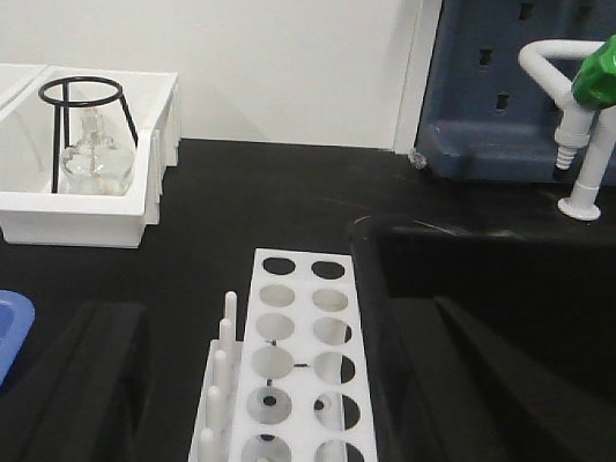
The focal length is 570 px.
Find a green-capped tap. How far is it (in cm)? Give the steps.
Position in the image: (605, 84)
Edges: (604, 43), (604, 107)
Size in the image = 107 - 43 = 64 px
Real size ~ 4.5 cm
Depth = focal length * real size / size in the image = 570 * 4.5 / 64 = 40.1 cm
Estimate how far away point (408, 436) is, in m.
0.095
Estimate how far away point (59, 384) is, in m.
0.089
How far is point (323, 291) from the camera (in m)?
0.372
